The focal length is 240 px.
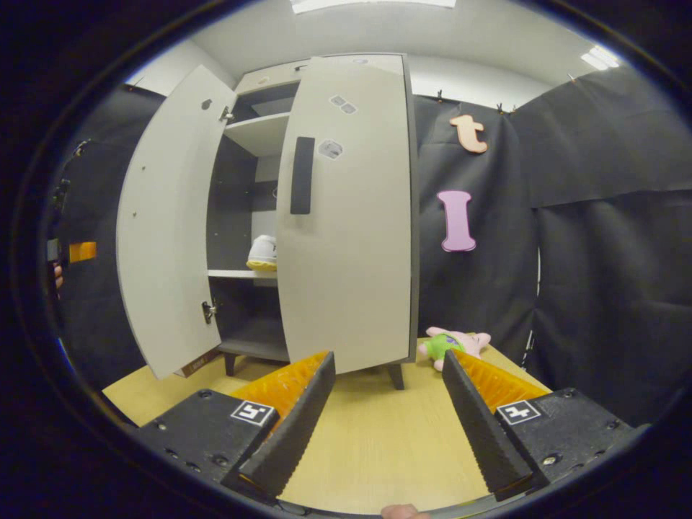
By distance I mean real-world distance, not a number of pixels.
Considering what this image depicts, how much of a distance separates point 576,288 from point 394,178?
94.9 centimetres

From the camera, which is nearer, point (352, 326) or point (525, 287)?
point (352, 326)

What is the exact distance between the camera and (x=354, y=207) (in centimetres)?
41.7

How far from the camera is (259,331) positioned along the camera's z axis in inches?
23.25

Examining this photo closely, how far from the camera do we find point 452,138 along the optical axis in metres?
0.900

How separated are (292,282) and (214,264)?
30.3 centimetres

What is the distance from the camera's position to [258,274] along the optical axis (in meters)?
0.489

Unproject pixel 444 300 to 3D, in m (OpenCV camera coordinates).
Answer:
(0.420, 0.201, 0.916)

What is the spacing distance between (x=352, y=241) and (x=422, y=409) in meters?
0.427

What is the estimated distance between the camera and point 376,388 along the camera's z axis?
1.581 feet

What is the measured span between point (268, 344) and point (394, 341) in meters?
0.300

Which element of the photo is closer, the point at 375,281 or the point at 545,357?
the point at 375,281

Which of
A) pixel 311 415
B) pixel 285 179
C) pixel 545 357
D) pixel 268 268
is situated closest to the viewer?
pixel 311 415

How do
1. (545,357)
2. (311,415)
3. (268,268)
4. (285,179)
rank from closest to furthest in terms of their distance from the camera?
(311,415), (285,179), (268,268), (545,357)

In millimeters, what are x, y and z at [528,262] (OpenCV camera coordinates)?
(880, 8, 868)

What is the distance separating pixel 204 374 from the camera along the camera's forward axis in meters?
0.489

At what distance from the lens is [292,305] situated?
1.316ft

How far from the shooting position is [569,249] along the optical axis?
0.639 m

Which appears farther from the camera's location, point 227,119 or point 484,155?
point 484,155

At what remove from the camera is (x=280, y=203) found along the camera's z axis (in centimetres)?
38.3

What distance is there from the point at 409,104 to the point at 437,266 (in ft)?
2.337

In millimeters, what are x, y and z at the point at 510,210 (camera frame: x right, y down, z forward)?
(766, -273, 869)

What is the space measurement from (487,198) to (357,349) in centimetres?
93.3
